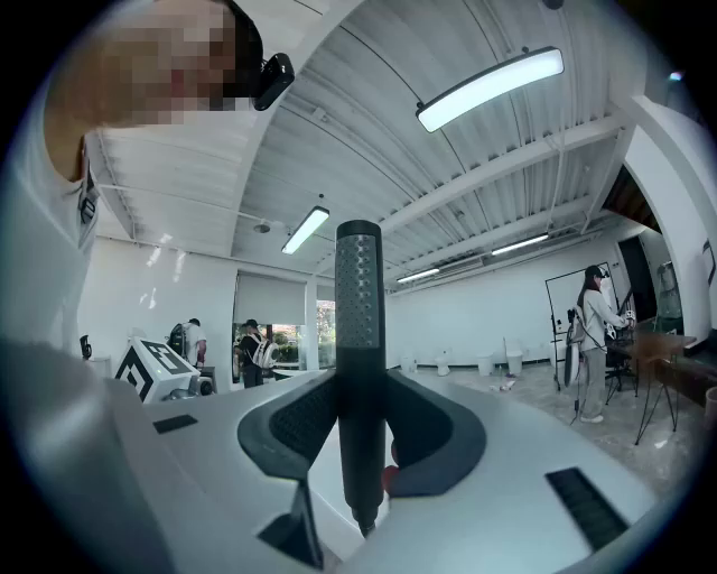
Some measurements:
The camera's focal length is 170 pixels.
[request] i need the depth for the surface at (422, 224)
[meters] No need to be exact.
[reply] about 2.59 m
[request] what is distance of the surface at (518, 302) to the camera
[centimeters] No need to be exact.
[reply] about 323 cm
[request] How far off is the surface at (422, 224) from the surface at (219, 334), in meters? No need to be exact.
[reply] about 4.01 m
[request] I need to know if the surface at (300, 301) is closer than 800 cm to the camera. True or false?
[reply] true
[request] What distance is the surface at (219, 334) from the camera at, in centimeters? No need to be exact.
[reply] about 238 cm
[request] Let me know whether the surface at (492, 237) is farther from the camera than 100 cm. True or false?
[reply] true
